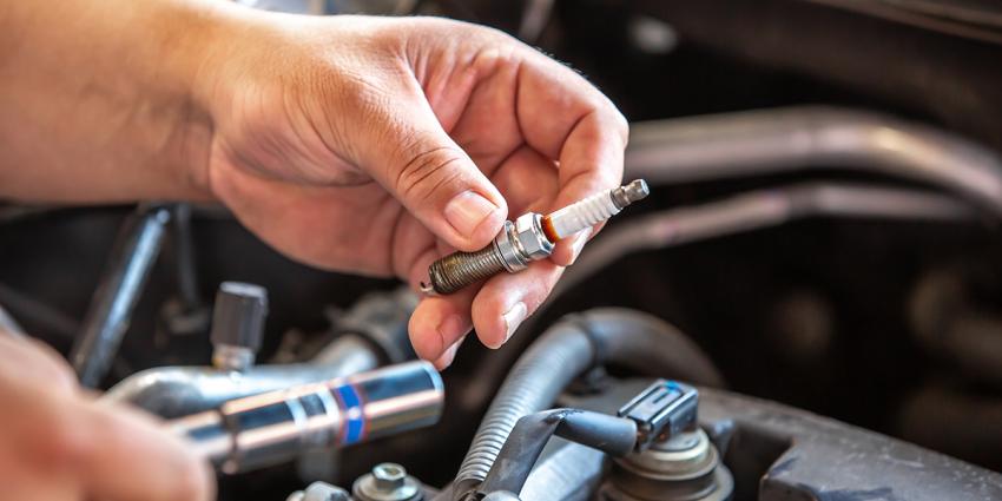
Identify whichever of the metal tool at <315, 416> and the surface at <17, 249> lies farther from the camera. The surface at <17, 249>.
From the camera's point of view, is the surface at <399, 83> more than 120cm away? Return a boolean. False
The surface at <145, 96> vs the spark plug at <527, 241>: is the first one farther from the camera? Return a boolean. True
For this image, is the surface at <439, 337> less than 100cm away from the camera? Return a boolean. True
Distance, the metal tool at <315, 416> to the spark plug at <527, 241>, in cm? 8.7cm.
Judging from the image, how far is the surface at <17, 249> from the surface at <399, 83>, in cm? 24.9cm.
